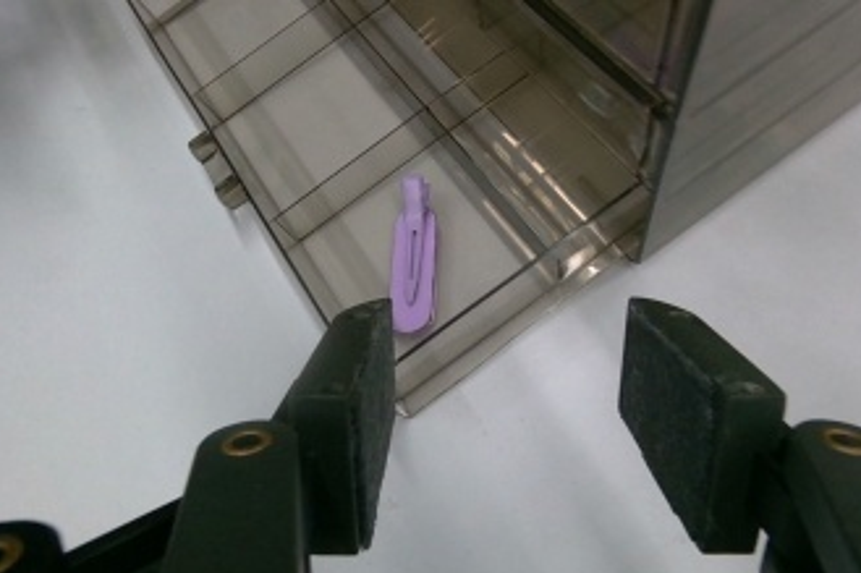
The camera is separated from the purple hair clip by 19.0 cm.
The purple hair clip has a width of 1.4 cm.
